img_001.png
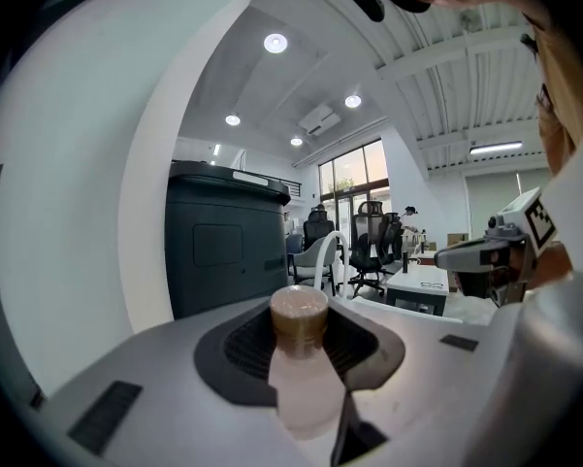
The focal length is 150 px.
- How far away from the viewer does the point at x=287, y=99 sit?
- About 3.38 m.
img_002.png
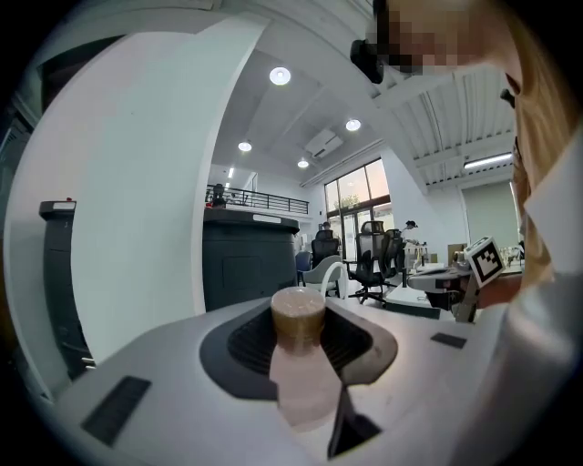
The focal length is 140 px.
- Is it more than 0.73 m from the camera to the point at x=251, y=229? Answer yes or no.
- No.
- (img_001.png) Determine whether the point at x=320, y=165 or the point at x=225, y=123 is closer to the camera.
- The point at x=225, y=123.
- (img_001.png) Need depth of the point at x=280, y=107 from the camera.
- About 3.67 m.
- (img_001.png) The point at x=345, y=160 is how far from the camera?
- About 5.15 m.
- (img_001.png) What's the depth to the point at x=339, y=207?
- About 5.57 m.
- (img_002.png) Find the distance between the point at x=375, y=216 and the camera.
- About 4.64 m.
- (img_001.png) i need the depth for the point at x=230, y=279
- About 0.45 m.
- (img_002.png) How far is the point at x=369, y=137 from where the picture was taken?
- About 3.88 m.
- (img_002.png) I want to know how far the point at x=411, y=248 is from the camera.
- About 2.91 m.
